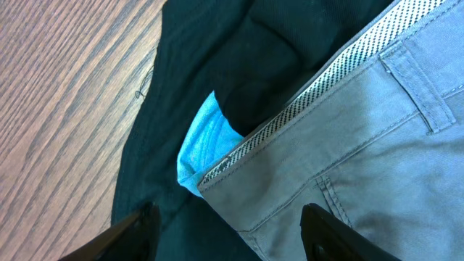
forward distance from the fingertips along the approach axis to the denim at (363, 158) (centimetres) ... 3.5
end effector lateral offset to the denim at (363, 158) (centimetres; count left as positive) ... -7.0
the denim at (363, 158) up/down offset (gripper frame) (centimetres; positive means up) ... 0.6
